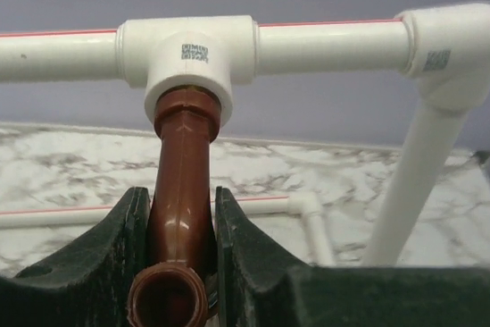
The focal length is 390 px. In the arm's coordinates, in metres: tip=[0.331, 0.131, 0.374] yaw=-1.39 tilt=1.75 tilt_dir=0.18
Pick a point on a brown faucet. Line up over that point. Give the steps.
Brown faucet: pixel (170, 309)
Going straight down, the gripper lands at: (183, 196)
Offset right in the picture ≈ -0.001 m
Offset up in the picture ≈ -0.050 m
Picture right, in the arm's axes = (cos(yaw), sin(yaw)) = (cos(-1.39), sin(-1.39)) = (0.180, -0.984)
Picture up, in the arm's axes = (-sin(yaw), cos(yaw)) = (0.984, 0.180)
Move = offset right × picture right + offset up × picture up = -0.001 × (0.180, -0.984) + (-0.050) × (0.984, 0.180) = (-0.049, -0.008) m
New position = tip + move = (0.331, 0.131) + (-0.049, -0.008) = (0.282, 0.123) m
Length of the move = √((-0.049)² + (-0.008)²) = 0.050 m
Lined up already (within 0.02 m)? 0.050 ≥ 0.02, so no
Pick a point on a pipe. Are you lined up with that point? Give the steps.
Pipe: pixel (437, 124)
Going straight down, the gripper lands at: (183, 196)
Offset right in the picture ≈ 0.134 m
Offset up in the picture ≈ 0.063 m
Picture right, in the arm's axes = (cos(yaw), sin(yaw)) = (cos(-1.39), sin(-1.39)) = (0.180, -0.984)
Picture up, in the arm's axes = (-sin(yaw), cos(yaw)) = (0.984, 0.180)
Move = offset right × picture right + offset up × picture up = 0.134 × (0.180, -0.984) + 0.063 × (0.984, 0.180) = (0.086, -0.121) m
New position = tip + move = (0.331, 0.131) + (0.086, -0.121) = (0.417, 0.010) m
Length of the move = √(0.086² + (-0.121)²) = 0.148 m
Lined up (within 0.02 m)? 0.148 ≥ 0.02, so no
